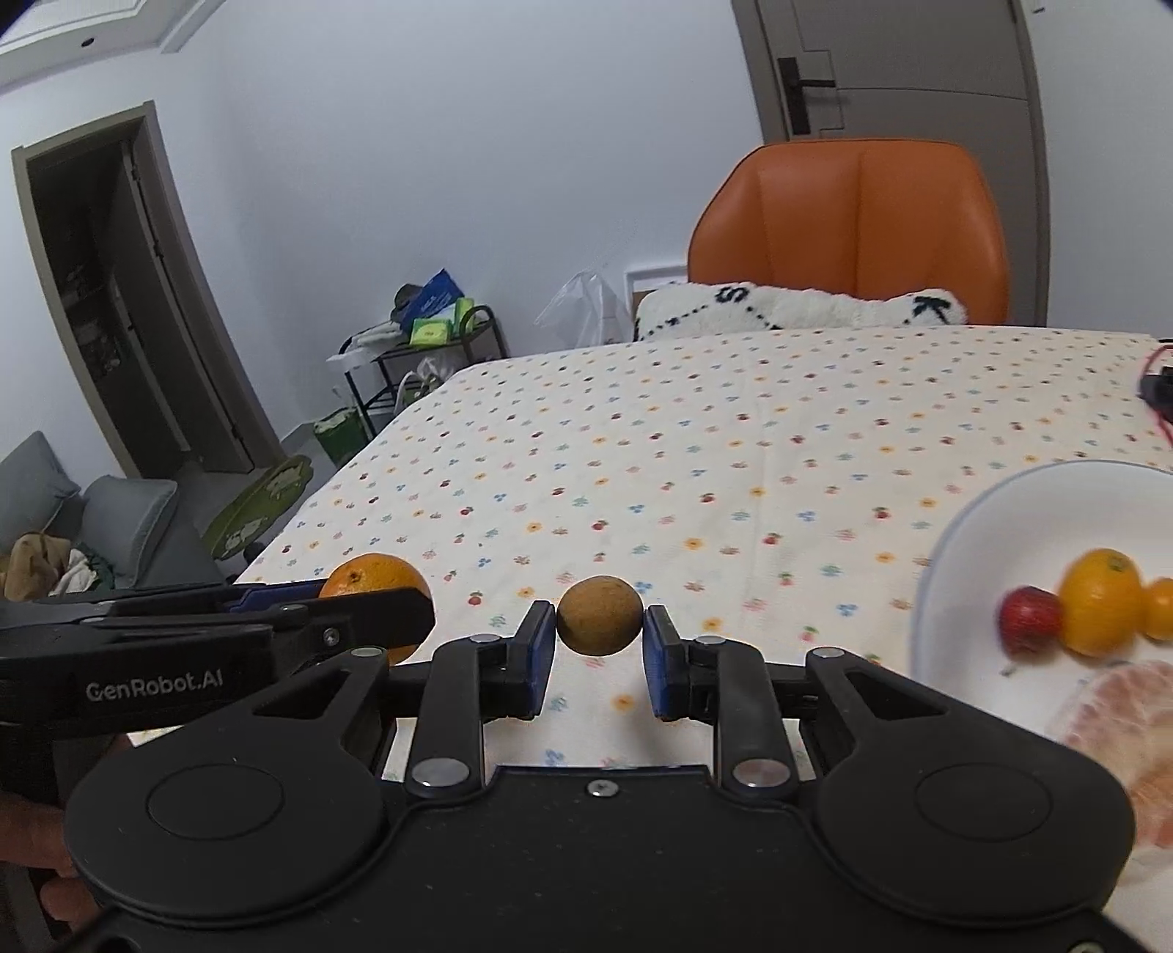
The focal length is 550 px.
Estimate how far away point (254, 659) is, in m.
0.105
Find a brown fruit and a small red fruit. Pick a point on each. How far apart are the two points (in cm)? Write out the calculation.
Brown fruit: at (600, 610), depth ≈ 13.1 cm
Small red fruit: at (1028, 613), depth ≈ 13.9 cm
Offset across the image ≈ 14.4 cm
Depth offset = 13.9 - 13.1 = 0.8 cm
Total distance = √(offset across the image² + depth offset²) = √(14.4² + 0.8²) = 14.4 cm
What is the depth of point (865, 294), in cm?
67.8
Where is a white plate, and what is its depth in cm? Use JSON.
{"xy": [1024, 531], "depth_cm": 16.7}
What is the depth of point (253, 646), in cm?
10.5
